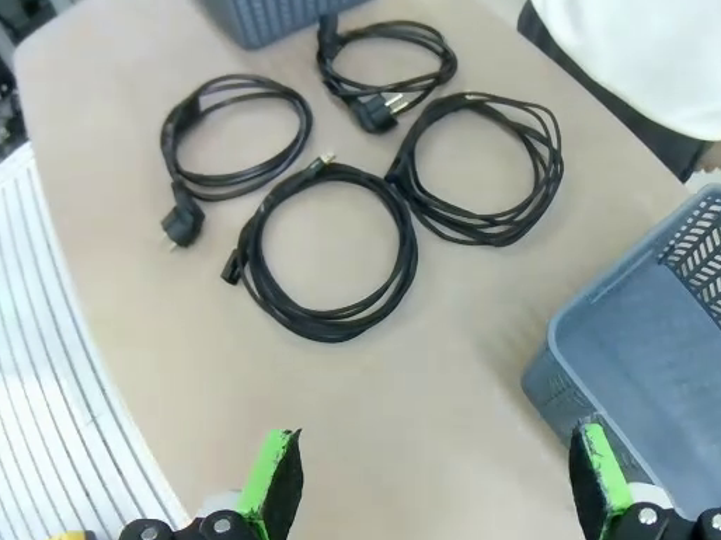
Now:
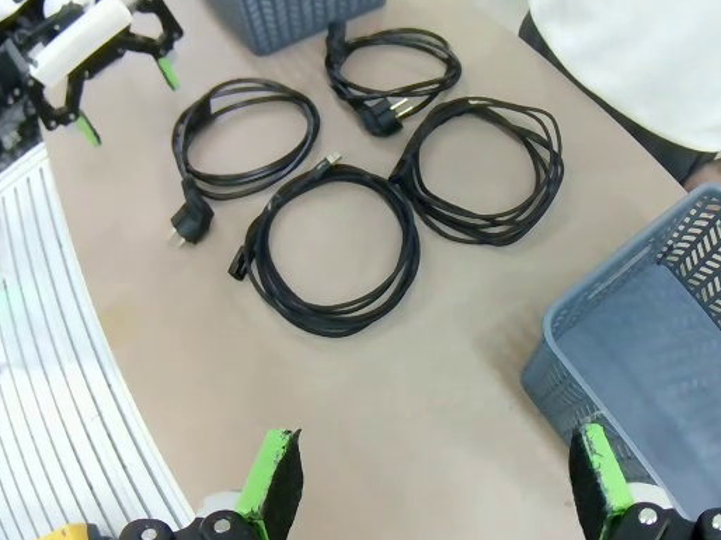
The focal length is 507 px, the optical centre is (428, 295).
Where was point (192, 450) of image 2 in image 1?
[189, 461]
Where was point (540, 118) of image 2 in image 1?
[539, 114]
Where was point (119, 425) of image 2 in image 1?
[114, 431]
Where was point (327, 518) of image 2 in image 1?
[328, 527]
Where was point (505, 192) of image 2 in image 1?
[504, 191]
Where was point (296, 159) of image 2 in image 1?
[289, 158]
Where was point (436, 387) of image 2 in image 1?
[436, 393]
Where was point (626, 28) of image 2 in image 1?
[626, 22]
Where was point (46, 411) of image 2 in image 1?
[40, 418]
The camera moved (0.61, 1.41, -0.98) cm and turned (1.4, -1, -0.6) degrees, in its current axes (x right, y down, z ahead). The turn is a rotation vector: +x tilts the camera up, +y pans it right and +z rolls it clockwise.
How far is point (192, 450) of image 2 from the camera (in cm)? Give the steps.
Match in image 1: (189, 461)
Lens distortion: too large to triangulate
Estimated depth ~ 39.5 cm
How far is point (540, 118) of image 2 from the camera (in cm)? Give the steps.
Match in image 1: (539, 114)
Lens distortion: too large to triangulate
Estimated depth ~ 55.5 cm
